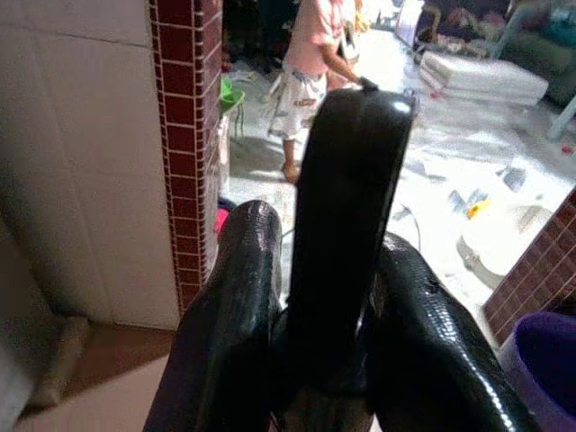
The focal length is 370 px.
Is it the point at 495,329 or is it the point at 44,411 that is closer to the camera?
the point at 44,411

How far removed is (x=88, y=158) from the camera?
0.647 meters

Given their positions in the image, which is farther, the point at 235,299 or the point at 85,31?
the point at 85,31

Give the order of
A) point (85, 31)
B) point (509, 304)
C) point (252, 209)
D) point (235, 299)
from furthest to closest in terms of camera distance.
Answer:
point (509, 304) > point (85, 31) > point (252, 209) > point (235, 299)

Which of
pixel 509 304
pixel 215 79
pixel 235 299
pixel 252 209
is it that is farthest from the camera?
pixel 509 304

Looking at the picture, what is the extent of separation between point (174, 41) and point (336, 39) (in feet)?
3.087

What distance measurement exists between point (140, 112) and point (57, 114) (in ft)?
0.472

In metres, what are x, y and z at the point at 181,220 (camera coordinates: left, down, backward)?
(0.218, 0.011, -0.726)

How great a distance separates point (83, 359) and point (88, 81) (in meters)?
0.705

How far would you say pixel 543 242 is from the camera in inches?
38.91

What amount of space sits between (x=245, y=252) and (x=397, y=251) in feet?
0.100

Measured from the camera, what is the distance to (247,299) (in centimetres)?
6.2

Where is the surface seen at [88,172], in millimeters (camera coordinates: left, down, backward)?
(372, -80, -668)

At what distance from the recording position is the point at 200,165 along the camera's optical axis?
64.1cm

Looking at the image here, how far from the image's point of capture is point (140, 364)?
918 mm

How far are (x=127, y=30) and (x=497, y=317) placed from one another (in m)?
1.214

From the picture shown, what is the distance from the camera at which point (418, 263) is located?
71 millimetres

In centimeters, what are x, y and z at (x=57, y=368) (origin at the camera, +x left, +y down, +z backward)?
(53.8, 35.2, -83.6)

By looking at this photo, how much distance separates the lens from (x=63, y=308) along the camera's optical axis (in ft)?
3.100

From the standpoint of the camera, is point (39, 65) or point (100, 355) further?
point (100, 355)

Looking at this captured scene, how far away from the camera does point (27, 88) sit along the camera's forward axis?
22.38 inches

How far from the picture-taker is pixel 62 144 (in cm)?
63.1

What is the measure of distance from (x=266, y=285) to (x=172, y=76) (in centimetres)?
54.4
